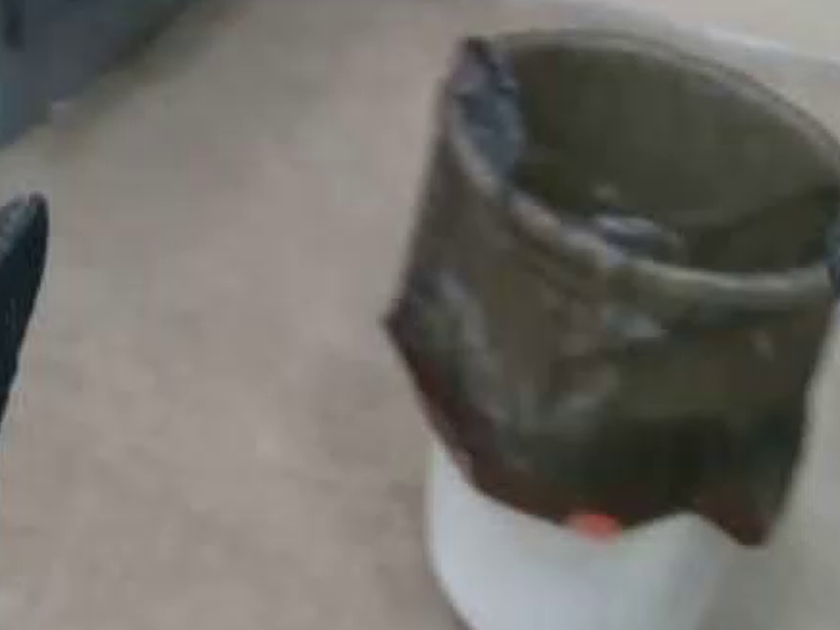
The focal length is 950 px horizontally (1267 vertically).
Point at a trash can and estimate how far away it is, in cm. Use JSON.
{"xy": [615, 305], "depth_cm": 46.2}
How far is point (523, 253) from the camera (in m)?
0.488
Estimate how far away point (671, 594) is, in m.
0.544
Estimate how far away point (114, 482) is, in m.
0.669
